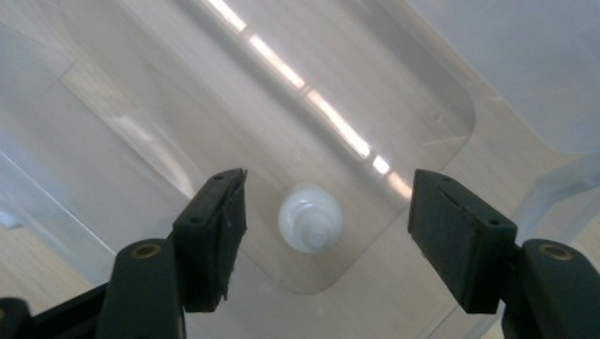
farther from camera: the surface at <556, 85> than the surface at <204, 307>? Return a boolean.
True
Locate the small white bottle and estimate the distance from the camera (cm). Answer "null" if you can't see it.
<309, 216>, 13.6 centimetres
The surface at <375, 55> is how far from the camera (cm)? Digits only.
19.7
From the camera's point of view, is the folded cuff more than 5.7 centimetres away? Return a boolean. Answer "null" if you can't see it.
null
